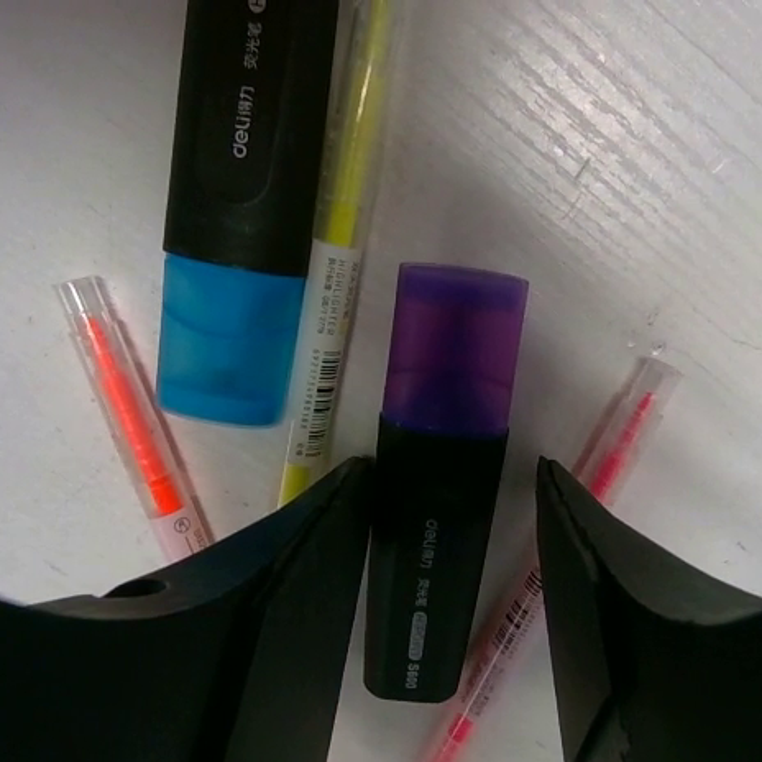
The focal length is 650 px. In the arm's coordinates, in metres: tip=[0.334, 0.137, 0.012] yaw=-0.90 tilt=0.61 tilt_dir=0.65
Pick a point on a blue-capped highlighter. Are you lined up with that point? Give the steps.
Blue-capped highlighter: pixel (258, 56)
Going straight down, the gripper lands at: (452, 475)
Offset right in the picture ~ -0.033 m
Offset up in the picture ~ 0.085 m
Picture right, in the arm's axes = (cos(yaw), sin(yaw)) = (cos(-0.90), sin(-0.90)) = (0.622, -0.783)
Picture up, in the arm's axes = (-sin(yaw), cos(yaw)) = (0.783, 0.622)
Move = offset right * picture right + offset up * picture up = -0.033 * (0.622, -0.783) + 0.085 * (0.783, 0.622) = (0.046, 0.079) m
Goal = tip + move = (0.334, 0.137) + (0.046, 0.079) = (0.380, 0.216) m
Distance to move = sqrt(0.046**2 + 0.079**2) = 0.091 m
Lined up (within 0.02 m)? 0.091 >= 0.02, so no
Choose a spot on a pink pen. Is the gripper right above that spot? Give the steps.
Pink pen: pixel (605, 463)
Going straight down, the gripper lands at: (452, 475)
Offset right in the picture ~ 0.036 m
Offset up in the picture ~ 0.003 m
Picture right, in the arm's axes = (cos(yaw), sin(yaw)) = (cos(-0.90), sin(-0.90)) = (0.622, -0.783)
Picture up, in the arm's axes = (-sin(yaw), cos(yaw)) = (0.783, 0.622)
Move = offset right * picture right + offset up * picture up = 0.036 * (0.622, -0.783) + 0.003 * (0.783, 0.622) = (0.025, -0.026) m
Goal = tip + move = (0.334, 0.137) + (0.025, -0.026) = (0.359, 0.111) m
Distance to move = sqrt(0.025**2 + (-0.026)**2) = 0.036 m
Lined up (within 0.02 m)? 0.036 >= 0.02, so no
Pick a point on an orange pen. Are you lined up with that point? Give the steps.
Orange pen: pixel (123, 394)
Going straight down, the gripper lands at: (452, 475)
Offset right in the picture ~ -0.072 m
Offset up in the picture ~ 0.020 m
Picture right, in the arm's axes = (cos(yaw), sin(yaw)) = (cos(-0.90), sin(-0.90)) = (0.622, -0.783)
Picture up, in the arm's axes = (-sin(yaw), cos(yaw)) = (0.783, 0.622)
Move = offset right * picture right + offset up * picture up = -0.072 * (0.622, -0.783) + 0.020 * (0.783, 0.622) = (-0.029, 0.069) m
Goal = tip + move = (0.334, 0.137) + (-0.029, 0.069) = (0.305, 0.206) m
Distance to move = sqrt((-0.029)**2 + 0.069**2) = 0.075 m
Lined up (within 0.02 m)? 0.075 >= 0.02, so no
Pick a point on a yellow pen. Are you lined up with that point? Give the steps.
Yellow pen: pixel (353, 135)
Going straight down, the gripper lands at: (452, 475)
Offset right in the picture ~ -0.018 m
Offset up in the picture ~ 0.073 m
Picture right, in the arm's axes = (cos(yaw), sin(yaw)) = (cos(-0.90), sin(-0.90)) = (0.622, -0.783)
Picture up, in the arm's axes = (-sin(yaw), cos(yaw)) = (0.783, 0.622)
Move = offset right * picture right + offset up * picture up = -0.018 * (0.622, -0.783) + 0.073 * (0.783, 0.622) = (0.046, 0.059) m
Goal = tip + move = (0.334, 0.137) + (0.046, 0.059) = (0.380, 0.196) m
Distance to move = sqrt(0.046**2 + 0.059**2) = 0.075 m
Lined up (within 0.02 m)? 0.075 >= 0.02, so no
